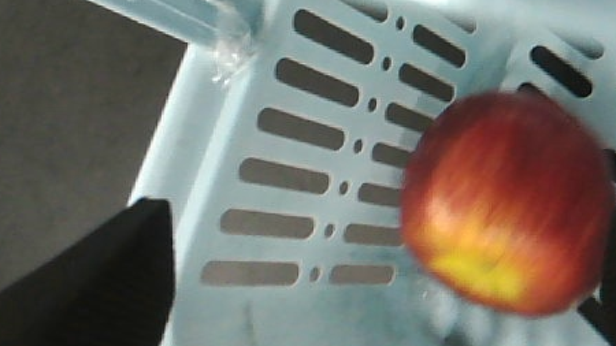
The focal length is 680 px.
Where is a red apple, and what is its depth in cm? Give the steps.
Location: (509, 193)
Edge pixels: (487, 303), (527, 94)
Size in the image = √((527 − 487)² + (303 − 94)²) = 213 px
True size ≈ 7.3 cm
Depth = focal length × true size ÷ size in the image = 680 × 7.3 ÷ 213 = 23.3 cm
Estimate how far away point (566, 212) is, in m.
0.222
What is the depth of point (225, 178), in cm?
19.9
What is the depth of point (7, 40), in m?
0.518
